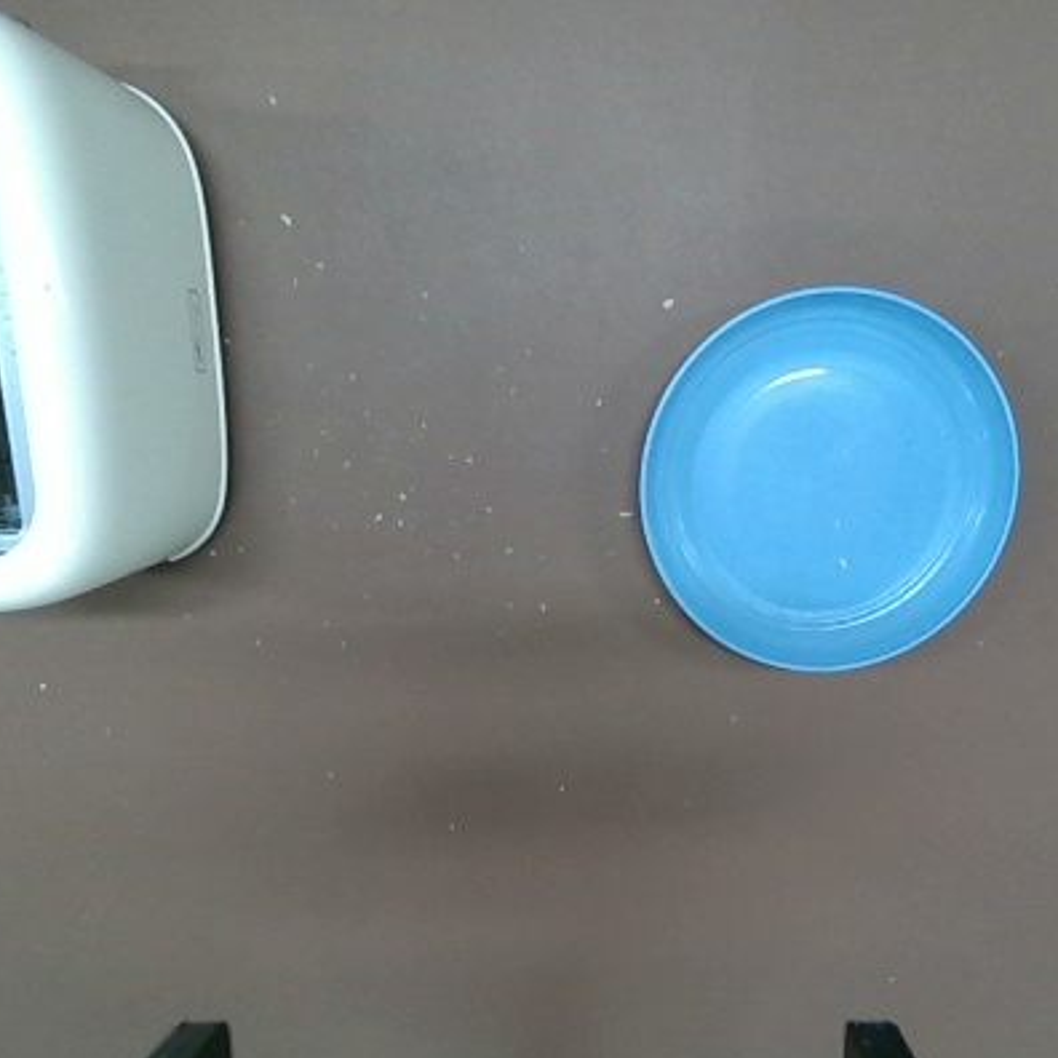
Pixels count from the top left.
| breadth of the blue plate | 0.196 metres |
